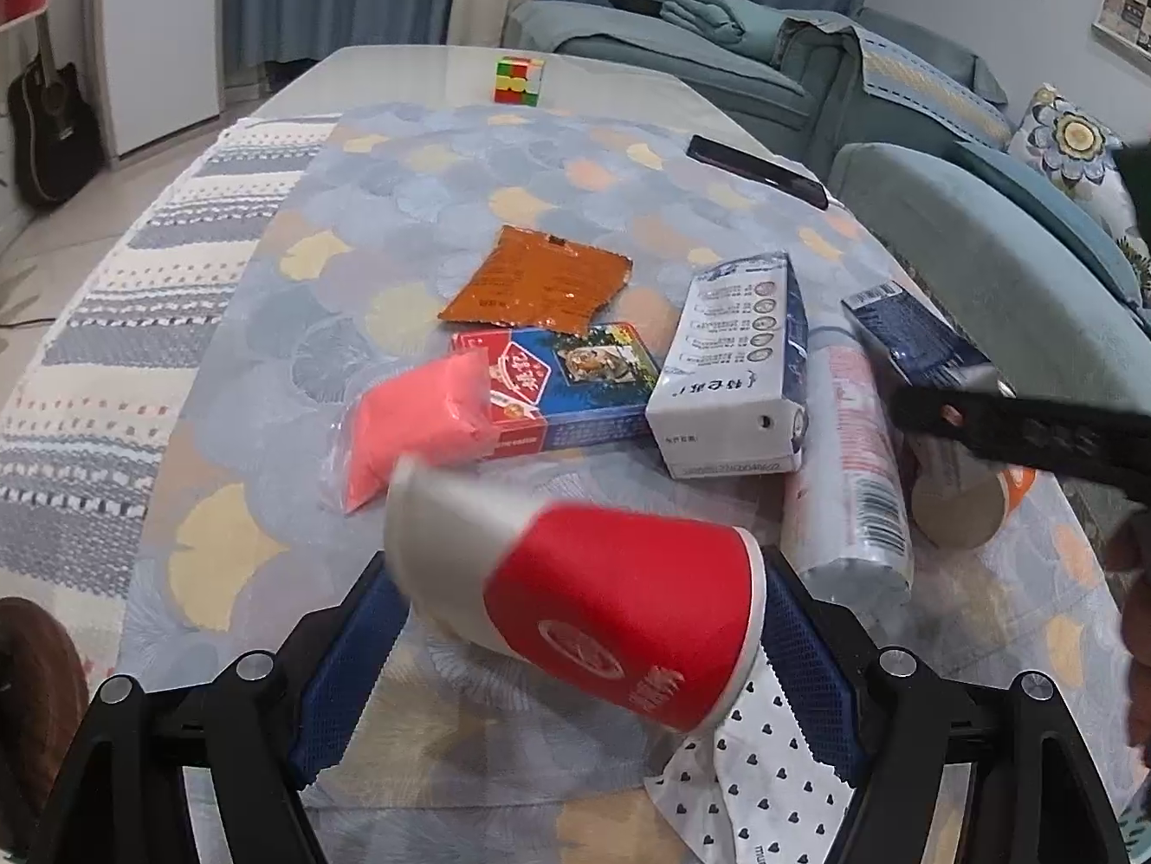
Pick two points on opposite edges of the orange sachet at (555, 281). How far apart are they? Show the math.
Actual size ≈ 8.6 cm
Opposite edges: (473, 274), (623, 287)
Apparent size = √((623 − 473)² + (287 − 274)²) = 151 px
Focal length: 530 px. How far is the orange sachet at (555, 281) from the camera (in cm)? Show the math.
Depth = focal length × actual size ÷ apparent size = 530 × 8.6 ÷ 151 = 30.2 cm
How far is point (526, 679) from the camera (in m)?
0.153
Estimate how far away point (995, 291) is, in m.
0.745
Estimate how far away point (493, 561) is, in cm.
10.0
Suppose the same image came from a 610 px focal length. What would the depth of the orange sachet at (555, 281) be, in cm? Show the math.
Depth = focal length × actual size ÷ apparent size = 610 × 8.6 ÷ 151 = 34.7 cm
